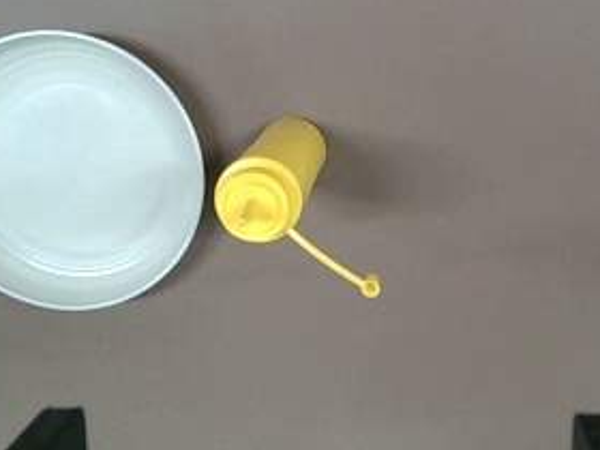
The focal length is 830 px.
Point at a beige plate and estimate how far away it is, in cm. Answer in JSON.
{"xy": [58, 170], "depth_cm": 58.8}
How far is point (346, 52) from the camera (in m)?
0.570
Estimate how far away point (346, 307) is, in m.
0.606
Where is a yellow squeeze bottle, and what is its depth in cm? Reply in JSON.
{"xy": [271, 183], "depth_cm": 43.0}
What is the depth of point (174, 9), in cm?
56.8
